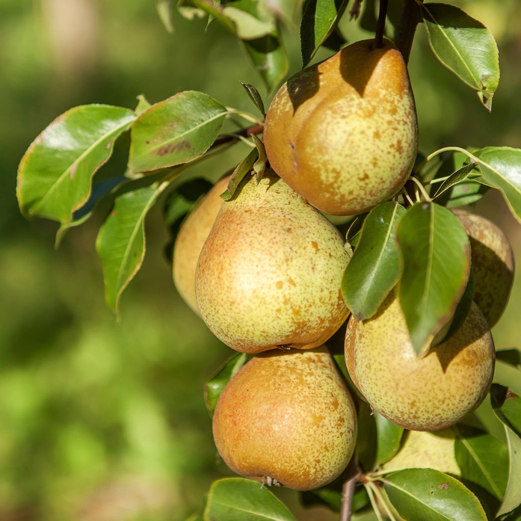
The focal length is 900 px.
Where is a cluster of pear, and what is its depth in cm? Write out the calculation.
Location: (304, 268)
Endpoints: (317, 487), (339, 52)
Apparent size = √((339 − 317)² + (487 − 52)²) = 436 px
Actual size ≈ 21.4 cm
Depth = focal length × actual size ÷ apparent size = 900 × 21.4 ÷ 436 = 44.2 cm
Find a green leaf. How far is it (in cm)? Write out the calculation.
Location: (432, 269)
Endpoints: (422, 354), (435, 203)
Apparent size = √((435 − 422)² + (354 − 203)²) = 152 px
Actual size ≈ 6.4 cm
Depth = focal length × actual size ÷ apparent size = 900 × 6.4 ÷ 152 = 37.9 cm
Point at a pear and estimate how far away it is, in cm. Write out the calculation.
Location: (270, 270)
Endpoints: (264, 177), (277, 346)
Apparent size = √((277 − 264)² + (346 − 177)²) = 169 px
Actual size ≈ 8.4 cm
Depth = focal length × actual size ÷ apparent size = 900 × 8.4 ÷ 169 = 44.7 cm
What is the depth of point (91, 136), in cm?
48.6
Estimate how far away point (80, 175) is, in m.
0.47
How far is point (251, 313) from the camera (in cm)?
43.9
